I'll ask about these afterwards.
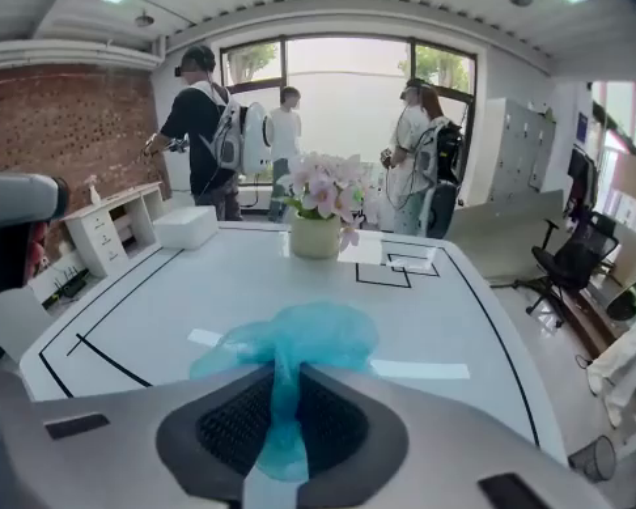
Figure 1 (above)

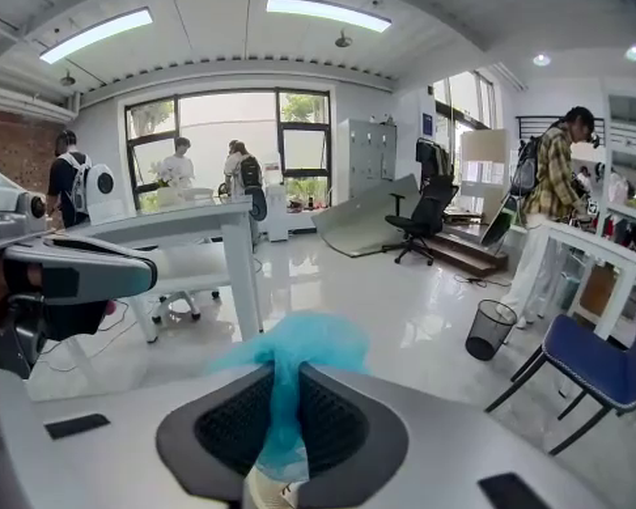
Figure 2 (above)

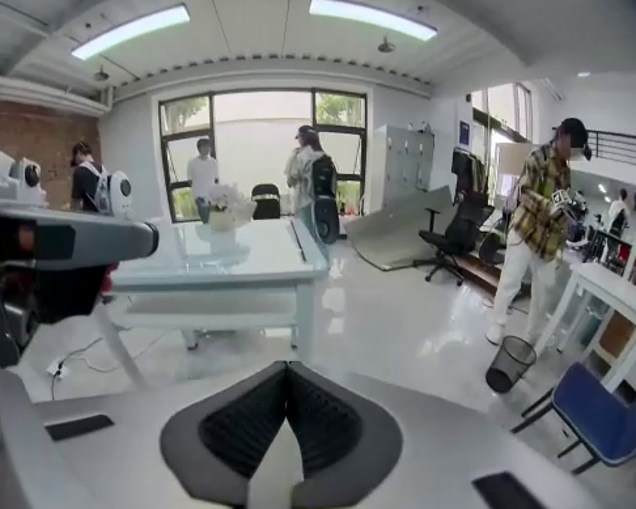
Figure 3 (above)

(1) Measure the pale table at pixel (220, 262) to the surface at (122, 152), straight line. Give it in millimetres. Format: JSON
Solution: {"result_mm": 3886}
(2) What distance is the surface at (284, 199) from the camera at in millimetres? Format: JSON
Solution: {"result_mm": 3448}
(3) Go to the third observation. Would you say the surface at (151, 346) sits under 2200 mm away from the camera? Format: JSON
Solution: {"result": true}
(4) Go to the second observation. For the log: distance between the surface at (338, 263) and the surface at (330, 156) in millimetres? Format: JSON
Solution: {"result_mm": 2300}
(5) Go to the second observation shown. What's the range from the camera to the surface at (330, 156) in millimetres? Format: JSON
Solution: {"result_mm": 3477}
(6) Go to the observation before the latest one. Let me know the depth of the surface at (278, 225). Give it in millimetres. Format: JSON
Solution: {"result_mm": 2946}
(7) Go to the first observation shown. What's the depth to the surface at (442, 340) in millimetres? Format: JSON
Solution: {"result_mm": 236}
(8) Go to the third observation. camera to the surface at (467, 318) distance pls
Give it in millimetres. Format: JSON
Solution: {"result_mm": 1490}
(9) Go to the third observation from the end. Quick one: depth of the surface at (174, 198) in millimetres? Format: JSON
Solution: {"result_mm": 2871}
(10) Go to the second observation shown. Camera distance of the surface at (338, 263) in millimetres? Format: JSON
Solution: {"result_mm": 2174}
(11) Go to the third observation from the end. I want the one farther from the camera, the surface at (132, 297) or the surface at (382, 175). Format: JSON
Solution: {"result": "surface at (382, 175)"}
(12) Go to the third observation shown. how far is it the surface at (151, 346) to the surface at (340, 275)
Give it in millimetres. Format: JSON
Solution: {"result_mm": 1883}
